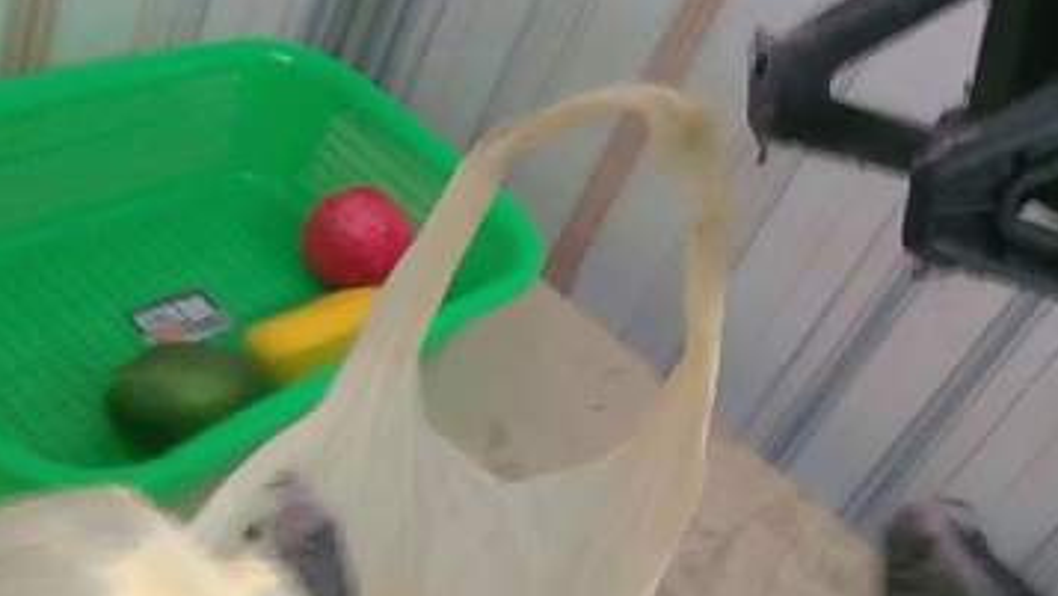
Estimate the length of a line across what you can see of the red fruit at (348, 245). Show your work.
Real span ≈ 6.7 cm
Opposite edges: (317, 276), (393, 201)
Apparent span = √((393 − 317)² + (276 − 201)²) = 107 px
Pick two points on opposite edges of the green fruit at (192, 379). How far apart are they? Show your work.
Real span ≈ 6.7 cm
Opposite edges: (116, 422), (240, 353)
Apparent span = √((240 − 116)² + (422 − 353)²) = 142 px
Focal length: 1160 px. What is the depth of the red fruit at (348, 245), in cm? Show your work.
Depth = focal length × real span / apparent span = 1160 × 6.7 / 107 = 72.6 cm
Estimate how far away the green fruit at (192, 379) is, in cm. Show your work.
Depth = focal length × real span / apparent span = 1160 × 6.7 / 142 = 54.7 cm
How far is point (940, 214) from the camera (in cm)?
16.0
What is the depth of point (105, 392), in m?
0.574
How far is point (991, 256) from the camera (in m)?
0.164
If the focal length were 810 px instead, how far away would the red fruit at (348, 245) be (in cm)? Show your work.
Depth = focal length × real span / apparent span = 810 × 6.7 / 107 = 50.7 cm
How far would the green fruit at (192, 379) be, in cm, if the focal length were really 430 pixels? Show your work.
Depth = focal length × real span / apparent span = 430 × 6.7 / 142 = 20.3 cm
